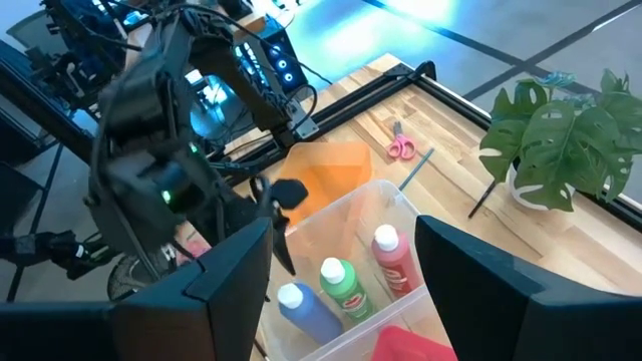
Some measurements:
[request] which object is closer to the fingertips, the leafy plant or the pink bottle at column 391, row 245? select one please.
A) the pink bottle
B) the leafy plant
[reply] A)
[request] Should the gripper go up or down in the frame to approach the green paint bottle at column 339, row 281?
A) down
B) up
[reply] A)
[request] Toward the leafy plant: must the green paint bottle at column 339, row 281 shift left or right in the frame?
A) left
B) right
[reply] B)
